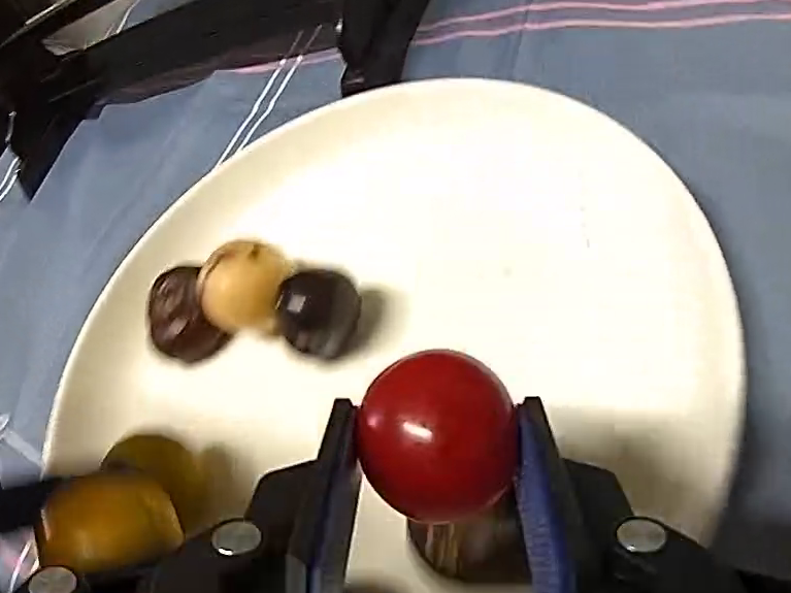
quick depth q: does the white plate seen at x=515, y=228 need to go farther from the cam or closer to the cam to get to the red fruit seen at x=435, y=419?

Closer.

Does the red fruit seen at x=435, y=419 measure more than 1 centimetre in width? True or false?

True.

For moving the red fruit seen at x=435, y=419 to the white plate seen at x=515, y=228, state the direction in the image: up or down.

Up.

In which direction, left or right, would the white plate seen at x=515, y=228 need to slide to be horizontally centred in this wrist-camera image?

Left.

